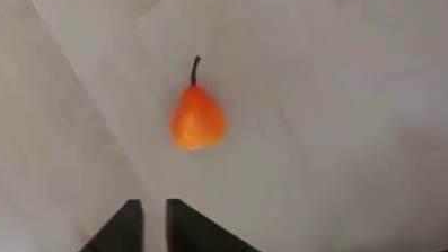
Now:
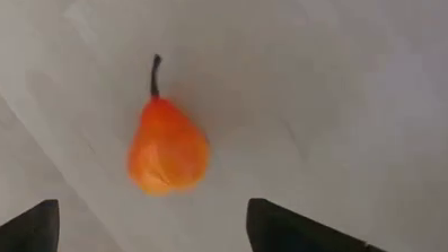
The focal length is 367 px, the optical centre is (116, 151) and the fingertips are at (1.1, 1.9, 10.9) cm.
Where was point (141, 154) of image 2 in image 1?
[183, 120]
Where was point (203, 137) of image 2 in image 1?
[224, 114]
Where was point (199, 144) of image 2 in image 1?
[221, 117]
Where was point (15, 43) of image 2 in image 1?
[93, 40]
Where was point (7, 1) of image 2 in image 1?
[92, 11]
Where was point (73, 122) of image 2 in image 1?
[129, 99]
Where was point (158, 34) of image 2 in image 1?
[198, 43]
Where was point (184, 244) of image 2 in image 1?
[201, 194]
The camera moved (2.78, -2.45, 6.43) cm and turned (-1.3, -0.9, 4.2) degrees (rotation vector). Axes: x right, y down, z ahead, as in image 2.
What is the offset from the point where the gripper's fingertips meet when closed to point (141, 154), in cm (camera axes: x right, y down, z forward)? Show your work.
Same point in image 1: (183, 120)
Lens distortion: small
Without the rotation = (183, 120) rotated by (1.3, 0.9, -4.2) degrees = (186, 106)
Disparity in y = 106 − 154 = -48 px
Pixels from centre = 106 − 151 = -45 px
Depth = (focal length × move down − pixels from centre × move ahead) ÷ disparity = (367 × (-2.45) − (-45) × 6.43) ÷ (-48) = (-899.15 − (-289.35)) ÷ (-48) = -609.8 ÷ (-48) = 12.7 cm
Right of the camera = (x − centre x) × depth ÷ focal length = (141 − 116) × 12.7 ÷ 367 = 0.9 cm
Down from the camera = (y − centre y) × depth ÷ focal length = (154 − 151) × 12.7 ÷ 367 = 0.1 cm
Offset = (right, down, depth) − fingertips = (0.9, 0.1, 12.7) − (1.1, 1.9, 10.9) = (-0.2, -1.8, 1.8) cm
If I closed now, would that point be between the fingertips? no
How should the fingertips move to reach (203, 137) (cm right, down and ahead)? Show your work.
Same point in image 1: (224, 114)
Lens distortion: small
Without the rotation = (224, 114) rotated by (1.3, 0.9, -4.2) degrees = (227, 97)
Disparity in y = 97 − 137 = -40 px
Pixels from centre = 97 − 151 = -54 px
Depth = (focal length × move down − pixels from centre × move ahead) ÷ disparity = (367 × (-2.45) − (-54) × 6.43) ÷ (-40) = (-899.15 − (-347.22)) ÷ (-40) = -551.93 ÷ (-40) = 13.8 cm
Right of the camera = (x − centre x) × depth ÷ focal length = (203 − 116) × 13.8 ÷ 367 = 3.3 cm
Down from the camera = (y − centre y) × depth ÷ focal length = (137 − 151) × 13.8 ÷ 367 = -0.5 cm
Offset = (right, down, depth) − fingertips = (3.3, -0.5, 13.8) − (1.1, 1.9, 10.9) = (2.2, -2.4, 2.9) cm
If I closed now, would that point be between the fingertips? no
